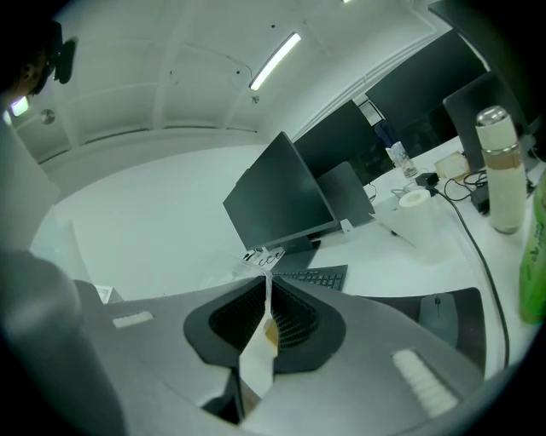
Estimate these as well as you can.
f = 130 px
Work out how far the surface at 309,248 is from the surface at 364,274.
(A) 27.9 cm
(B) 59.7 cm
(A)
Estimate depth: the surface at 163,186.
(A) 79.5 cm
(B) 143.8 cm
(B)
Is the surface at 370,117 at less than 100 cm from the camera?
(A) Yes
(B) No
(B)
